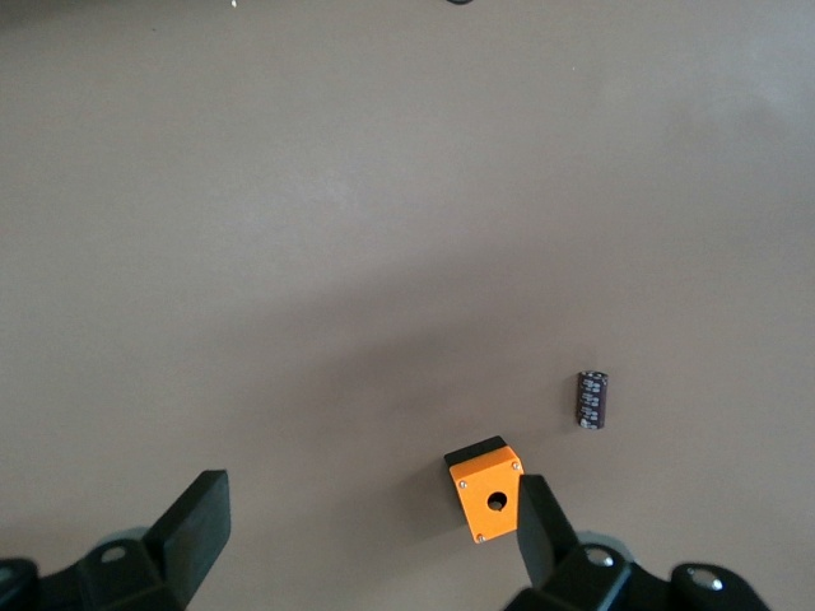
To land the fingertips on the cube seen at (x=485, y=489), translate the gripper 9.3 cm right, 17.1 cm down and 33.3 cm forward.
